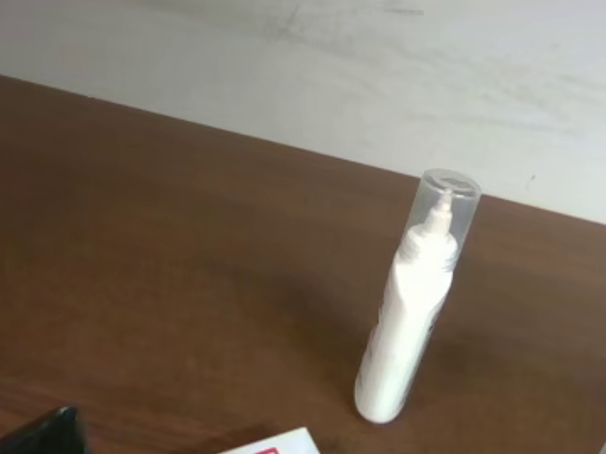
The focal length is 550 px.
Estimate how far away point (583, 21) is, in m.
0.54
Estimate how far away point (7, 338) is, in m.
0.30
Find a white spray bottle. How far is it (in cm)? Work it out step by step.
Pixel: (448, 194)
Opposite edges: (386, 287), (440, 305)
Span in pixels = √((440 − 386)² + (305 − 287)²) = 57 px
Real span ≈ 2.8 cm
Distance from the camera = focal length × real span ÷ span in pixels = 550 × 2.8 ÷ 57 = 27.0 cm
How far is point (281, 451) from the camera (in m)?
0.25
